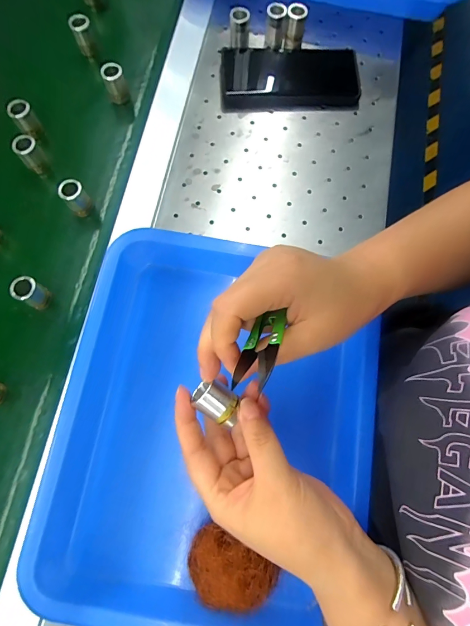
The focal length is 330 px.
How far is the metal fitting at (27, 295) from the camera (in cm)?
31.8
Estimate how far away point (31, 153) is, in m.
0.350
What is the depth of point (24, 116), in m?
0.362
